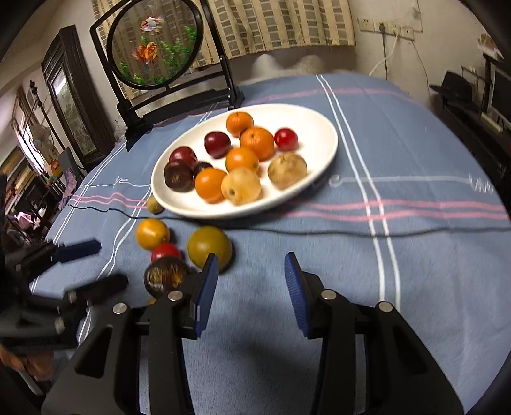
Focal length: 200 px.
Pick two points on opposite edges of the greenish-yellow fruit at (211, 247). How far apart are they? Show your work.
Physical size ~ 3.9 cm
Edge pixels: (186, 246), (232, 249)
Size in pixels = sqrt((232 - 186)**2 + (249 - 246)**2) = 46 px
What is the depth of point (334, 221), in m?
0.16
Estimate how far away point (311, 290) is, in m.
0.08
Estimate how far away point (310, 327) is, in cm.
6.4
